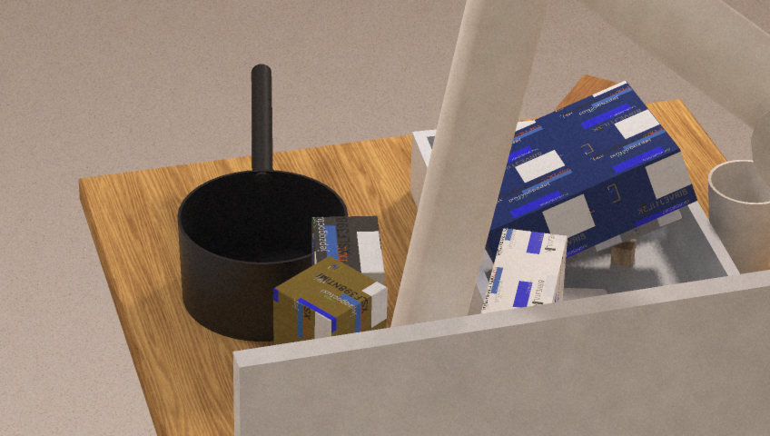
The camera is separated from the cup @ (741,213) by two hundred thirty-seven centimetres.
The box @ (590,173) lies at a distance from point (588,83) of about thirty-eight centimetres.
Taking depth into account, the cup @ (741,213) and point (248,308) are fifty-one centimetres apart.
The range from the camera to the box @ (590,173) is two hundred twenty-nine centimetres.
Relative to the camera, the cube @ (624,253) sits at a depth of two hundred forty-four centimetres.
The distance from point (343,136) to point (112,419) is eighty-nine centimetres.
Of the pair point (112,419) and the pot @ (249,232), the one farther out is point (112,419).
The vector from the pot @ (249,232) to the cube @ (624,253) has a length of thirty-nine centimetres.
